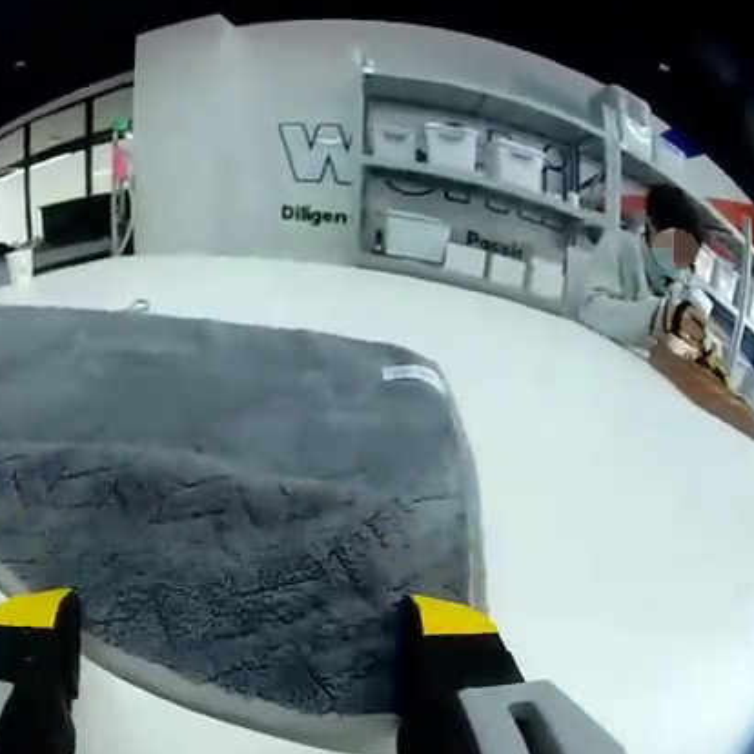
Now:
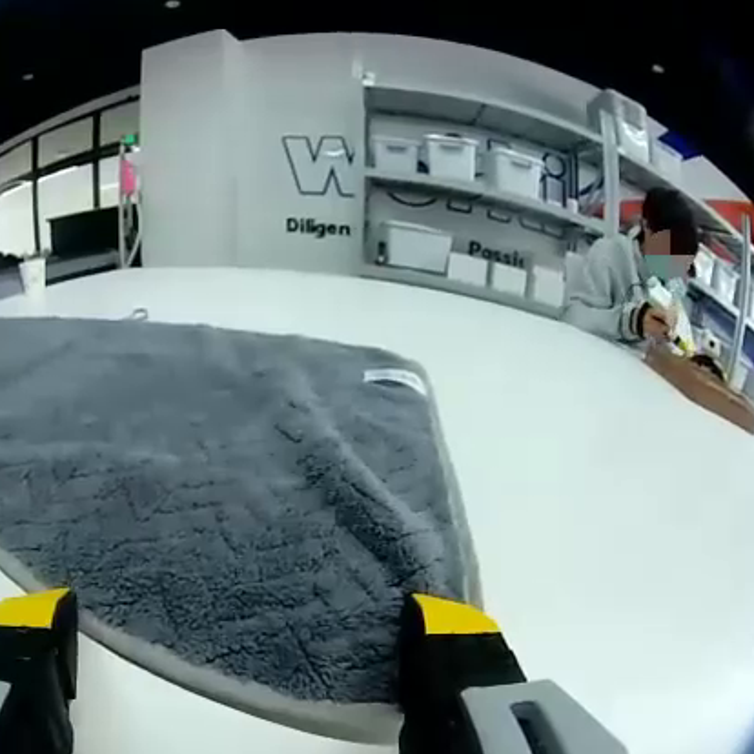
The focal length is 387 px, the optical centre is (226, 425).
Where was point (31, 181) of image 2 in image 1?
[23, 168]
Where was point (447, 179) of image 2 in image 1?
[445, 169]
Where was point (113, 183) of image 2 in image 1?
[106, 169]
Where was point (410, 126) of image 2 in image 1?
[409, 115]
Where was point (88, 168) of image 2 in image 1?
[80, 155]
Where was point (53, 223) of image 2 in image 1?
[45, 210]
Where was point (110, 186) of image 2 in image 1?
[102, 173]
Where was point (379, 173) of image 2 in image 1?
[377, 162]
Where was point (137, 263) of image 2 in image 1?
[129, 251]
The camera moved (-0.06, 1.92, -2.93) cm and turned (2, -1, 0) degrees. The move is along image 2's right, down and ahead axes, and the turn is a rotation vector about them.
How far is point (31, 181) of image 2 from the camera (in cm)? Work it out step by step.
In image 1: (23, 168)
Lens distortion: too large to triangulate
Depth by eye ≈ 354.4 cm
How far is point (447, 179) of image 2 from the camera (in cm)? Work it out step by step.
In image 1: (445, 169)
Lens distortion: too large to triangulate
Depth by eye ≈ 142.6 cm
